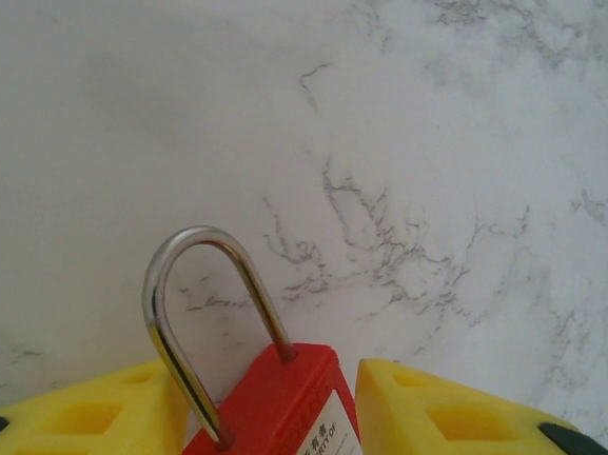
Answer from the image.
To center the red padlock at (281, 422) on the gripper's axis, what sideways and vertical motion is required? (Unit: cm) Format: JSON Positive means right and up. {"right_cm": 0.2, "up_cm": -0.1}
